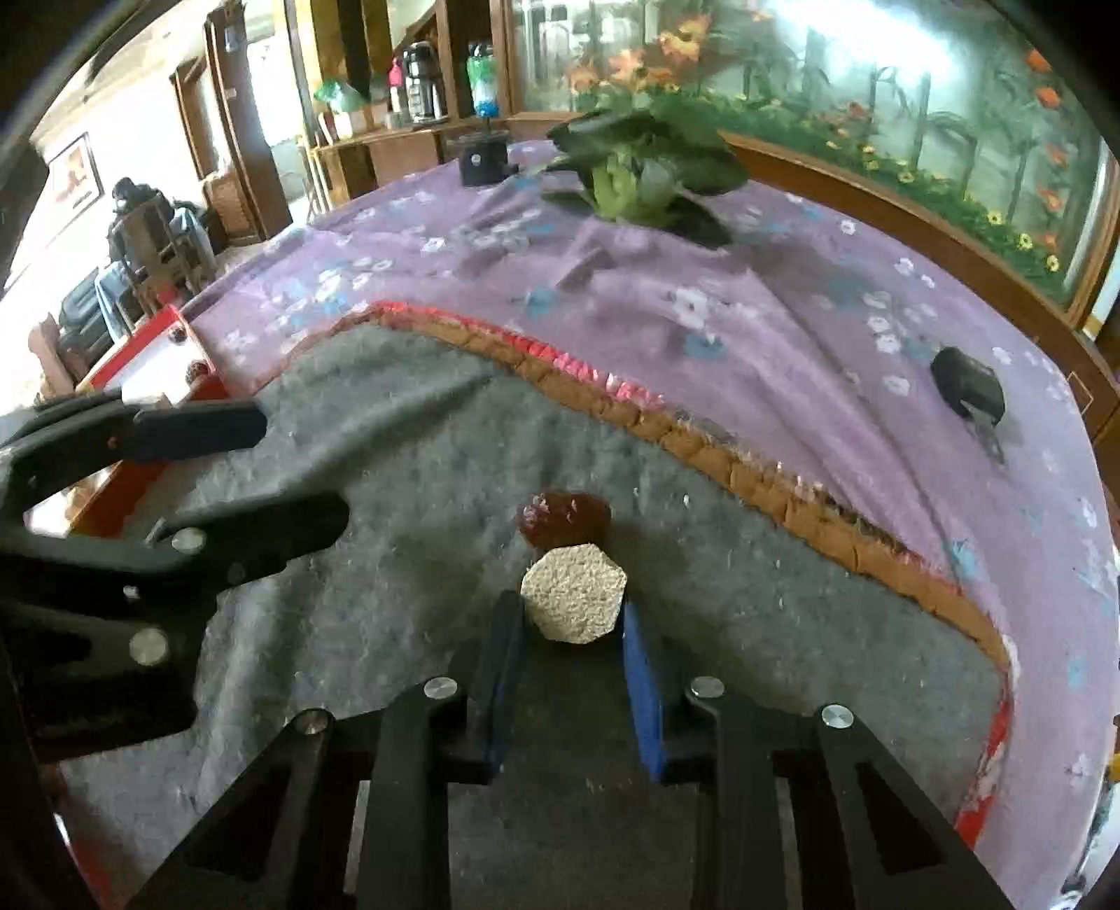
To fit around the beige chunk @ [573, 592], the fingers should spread 2.7 cm.
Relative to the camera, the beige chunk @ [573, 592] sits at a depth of 11.6 cm.
